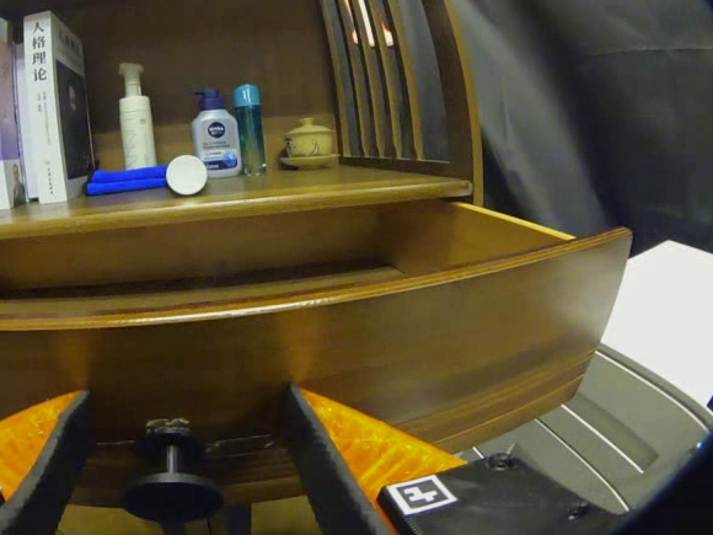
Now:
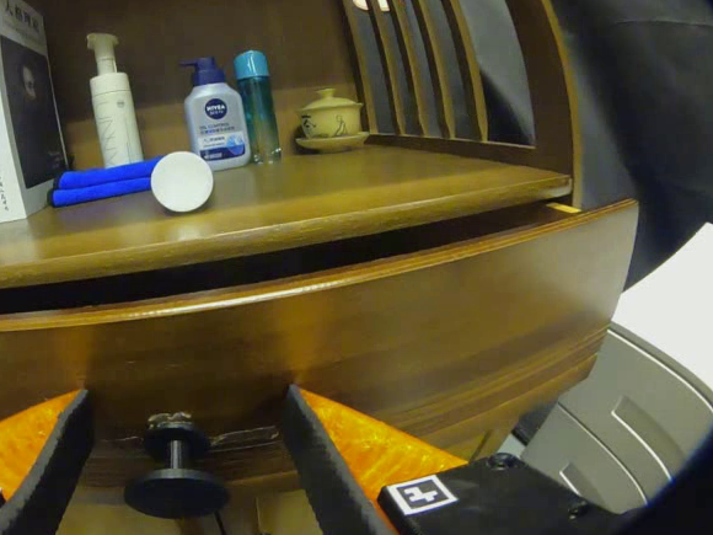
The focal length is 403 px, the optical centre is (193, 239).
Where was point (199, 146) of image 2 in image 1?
[202, 157]
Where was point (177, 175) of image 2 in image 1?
[184, 169]
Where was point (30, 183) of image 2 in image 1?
[70, 176]
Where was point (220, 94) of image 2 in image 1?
[221, 118]
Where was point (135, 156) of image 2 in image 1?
[151, 163]
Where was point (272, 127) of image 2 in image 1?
[260, 147]
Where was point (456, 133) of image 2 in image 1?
[403, 153]
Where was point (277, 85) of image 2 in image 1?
[266, 113]
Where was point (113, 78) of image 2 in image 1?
[138, 99]
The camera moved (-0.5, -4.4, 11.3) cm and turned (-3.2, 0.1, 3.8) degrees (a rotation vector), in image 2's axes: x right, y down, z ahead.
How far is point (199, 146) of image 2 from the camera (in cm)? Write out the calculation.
In image 1: (202, 157)
Lens distortion: too large to triangulate
Depth by eye ≈ 40.9 cm
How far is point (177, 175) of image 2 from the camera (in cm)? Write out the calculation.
In image 1: (184, 169)
Lens distortion: too large to triangulate
Depth by eye ≈ 23.1 cm
